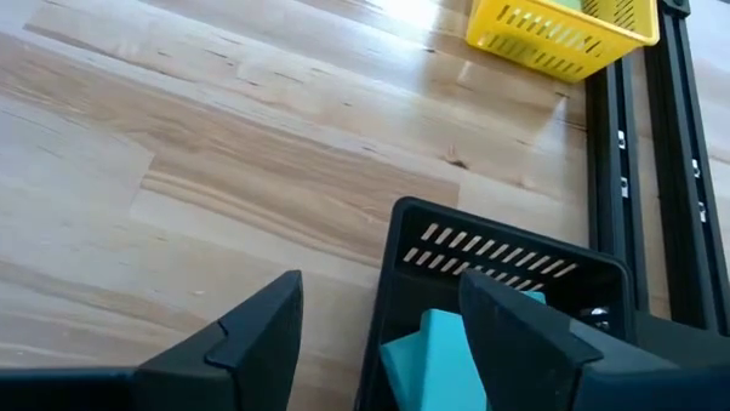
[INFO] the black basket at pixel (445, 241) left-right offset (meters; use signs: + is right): 0.035
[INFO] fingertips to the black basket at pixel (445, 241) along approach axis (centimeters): 7.5
